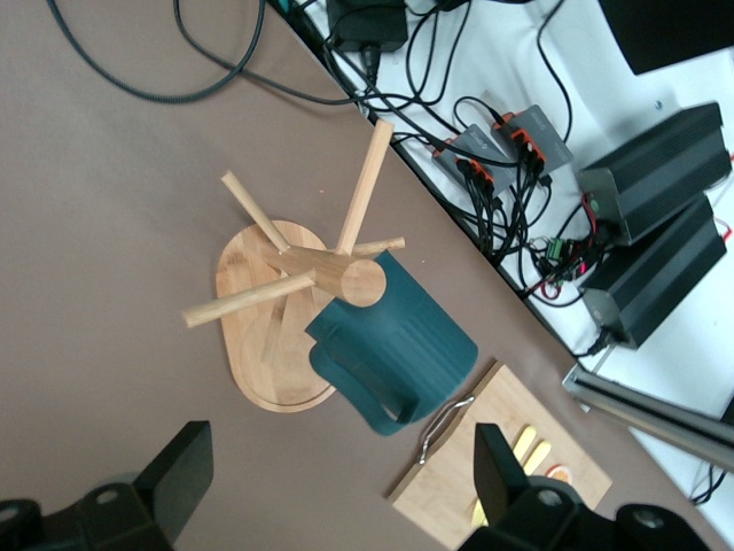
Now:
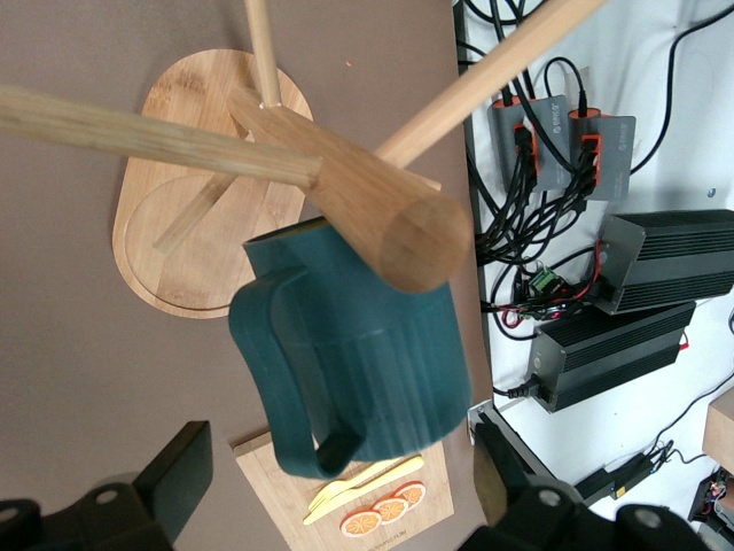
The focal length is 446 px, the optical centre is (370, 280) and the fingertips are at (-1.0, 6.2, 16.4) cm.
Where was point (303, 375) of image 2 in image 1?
[369, 383]
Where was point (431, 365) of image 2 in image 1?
[433, 340]
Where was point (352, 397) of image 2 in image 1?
[398, 379]
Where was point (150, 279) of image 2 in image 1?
[269, 393]
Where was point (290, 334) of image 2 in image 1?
[350, 362]
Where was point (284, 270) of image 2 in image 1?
[328, 330]
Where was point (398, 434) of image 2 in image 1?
[435, 388]
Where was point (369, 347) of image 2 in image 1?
[391, 346]
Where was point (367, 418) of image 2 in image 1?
[413, 387]
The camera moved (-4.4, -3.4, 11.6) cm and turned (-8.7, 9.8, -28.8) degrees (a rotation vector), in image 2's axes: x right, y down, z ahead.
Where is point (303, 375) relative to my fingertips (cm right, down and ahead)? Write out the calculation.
Match in image 1: (369, 383)
Lens distortion: small
With the camera's turn undone = (369, 383) rotated by (8.7, -9.8, 28.8) degrees = (263, 286)
Parallax in y = 286 − 375 = -89 px
Pixels from centre = 286 − 280 = 6 px
Depth = (focal length × move down − pixels from centre × move ahead) ÷ parallax = (446 × (-3.4) − 6 × 11.6) ÷ (-89) = (-1516.4 − 69.6) ÷ (-89) = -1586 ÷ (-89) = 17.8 cm
Right of the camera = (x − centre x) × depth ÷ focal length = (303 − 370) × 17.8 ÷ 446 = -2.7 cm
Down from the camera = (y − centre y) × depth ÷ focal length = (375 − 280) × 17.8 ÷ 446 = 3.8 cm
From the fingertips = (right, down, depth) − fingertips = (-2.7, 3.8, 17.8) − (-1.0, 6.2, 16.4) = (-1.7, -2.4, 1.4) cm
Would closing now pinch that exact spot? no
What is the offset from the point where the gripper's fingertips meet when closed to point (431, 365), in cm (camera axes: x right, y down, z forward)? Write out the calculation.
Match in image 1: (433, 340)
Lens distortion: small
With the camera's turn undone = (433, 340) rotated by (8.7, -9.8, 28.8) degrees = (340, 278)
Parallax in x = 340 − 431 = -91 px
Pixels from centre = 340 − 370 = -30 px
Depth = (focal length × move right − pixels from centre × move ahead) ÷ parallax = (446 × (-4.4) − (-30) × 11.6) ÷ (-91) = (-1962.4 − (-348)) ÷ (-91) = -1614.4 ÷ (-91) = 17.7 cm
Right of the camera = (x − centre x) × depth ÷ focal length = (431 − 370) × 17.7 ÷ 446 = 2.4 cm
Down from the camera = (y − centre y) × depth ÷ focal length = (365 − 280) × 17.7 ÷ 446 = 3.4 cm
From the fingertips = (right, down, depth) − fingertips = (2.4, 3.4, 17.7) − (-1.0, 6.2, 16.4) = (3.4, -2.8, 1.3) cm
Would closing now pinch that exact spot? no
